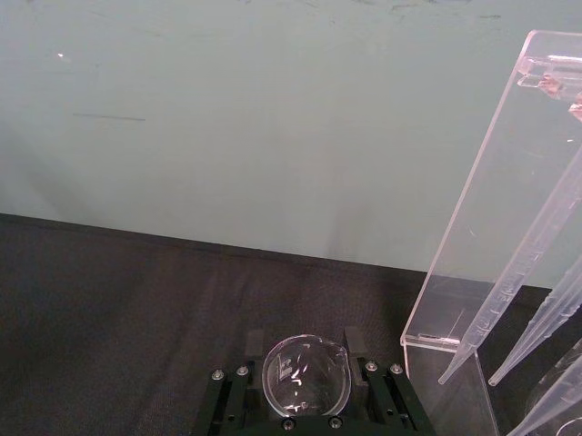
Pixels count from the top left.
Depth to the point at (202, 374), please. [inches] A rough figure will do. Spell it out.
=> Nine inches
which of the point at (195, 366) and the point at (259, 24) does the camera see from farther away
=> The point at (259, 24)
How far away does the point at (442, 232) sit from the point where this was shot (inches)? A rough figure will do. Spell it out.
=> Twenty-three inches
